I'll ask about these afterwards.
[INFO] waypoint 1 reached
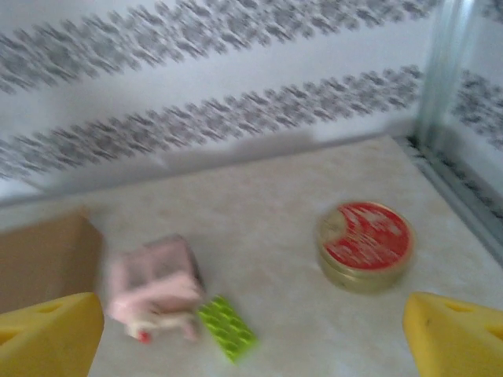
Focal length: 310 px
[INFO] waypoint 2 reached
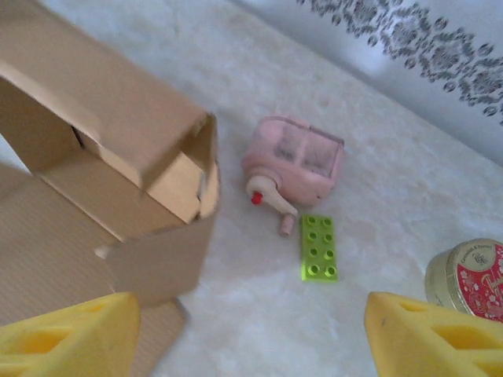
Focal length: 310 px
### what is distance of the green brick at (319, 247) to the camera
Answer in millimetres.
290 millimeters.

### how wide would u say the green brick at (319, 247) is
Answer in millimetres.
33 millimeters.

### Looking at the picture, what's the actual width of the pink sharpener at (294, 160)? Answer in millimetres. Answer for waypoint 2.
86 millimeters.

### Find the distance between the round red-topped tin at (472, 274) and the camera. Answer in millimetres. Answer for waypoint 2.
276 millimeters.

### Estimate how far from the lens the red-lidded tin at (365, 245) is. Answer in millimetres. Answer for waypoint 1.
308 millimeters.

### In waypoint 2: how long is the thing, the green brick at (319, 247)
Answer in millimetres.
64 millimeters.

